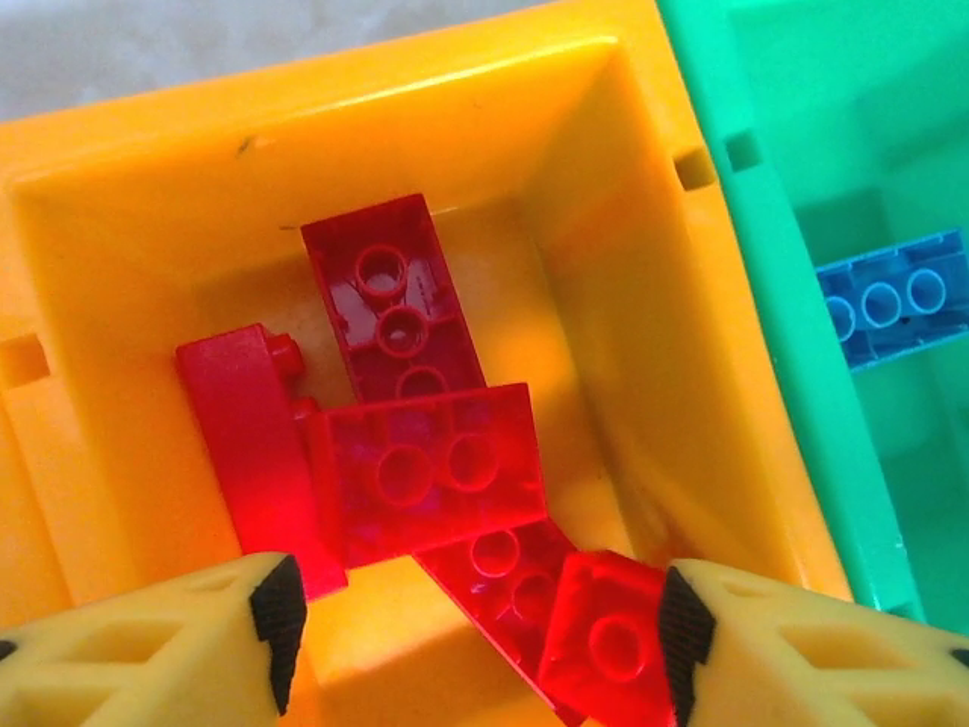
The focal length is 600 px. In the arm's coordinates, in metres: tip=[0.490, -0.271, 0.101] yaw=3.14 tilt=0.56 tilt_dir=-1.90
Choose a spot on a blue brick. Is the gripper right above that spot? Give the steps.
Blue brick: pixel (894, 296)
Going straight down, the gripper lands at: (446, 539)
Offset right in the picture: about 0.133 m
Offset up in the picture: about 0.062 m
Picture right, in the arm's axes = (cos(yaw), sin(yaw)) = (cos(3.14), sin(3.14)) = (-1.000, 0.002)
Picture up, in the arm's axes = (-sin(yaw), cos(yaw)) = (-0.002, -1.000)
Move = offset right * picture right + offset up * picture up = 0.133 * (-1.000, 0.002) + 0.062 * (-0.002, -1.000) = (-0.133, -0.062) m
Target = tip + move = (0.490, -0.271) + (-0.133, -0.062) = (0.357, -0.333) m
Distance to move = sqrt((-0.133)^2 + (-0.062)^2) = 0.147 m
Lined up (within 0.02 m)? 0.147 >= 0.02, so no
